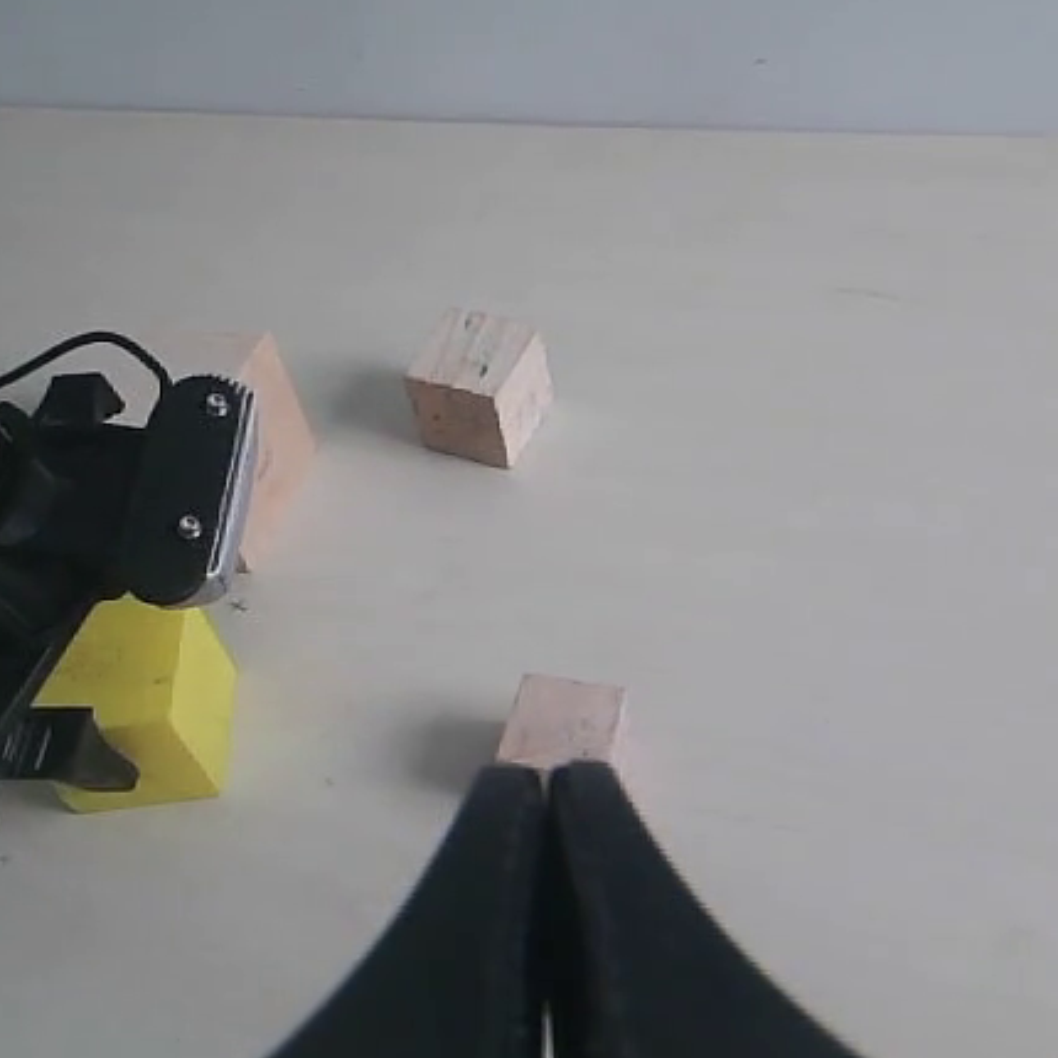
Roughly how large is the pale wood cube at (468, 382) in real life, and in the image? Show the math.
Physical size ≈ 7.1 cm
Opposite edges: (411, 367), (549, 405)
Size in pixels = √((549 - 411)² + (405 - 367)²) = 143 px
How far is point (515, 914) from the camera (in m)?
0.088
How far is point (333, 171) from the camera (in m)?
0.759
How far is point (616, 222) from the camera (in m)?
0.685
